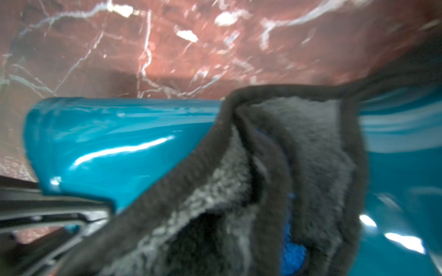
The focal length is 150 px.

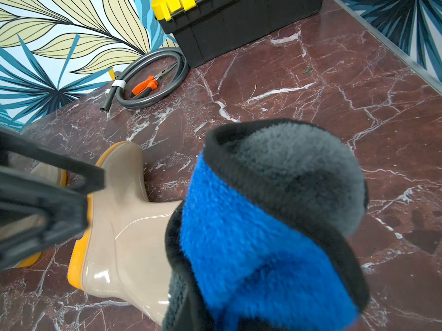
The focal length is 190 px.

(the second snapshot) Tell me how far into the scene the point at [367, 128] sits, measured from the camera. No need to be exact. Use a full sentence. From the lens, the point at [367, 128] is about 28 centimeters away.
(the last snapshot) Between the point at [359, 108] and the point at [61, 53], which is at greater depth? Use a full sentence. Comparing the point at [61, 53] and the point at [359, 108], the more distant object is the point at [61, 53].
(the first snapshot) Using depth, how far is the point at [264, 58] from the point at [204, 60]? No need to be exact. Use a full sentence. The actual distance between the point at [264, 58] and the point at [204, 60] is close to 4 centimeters.
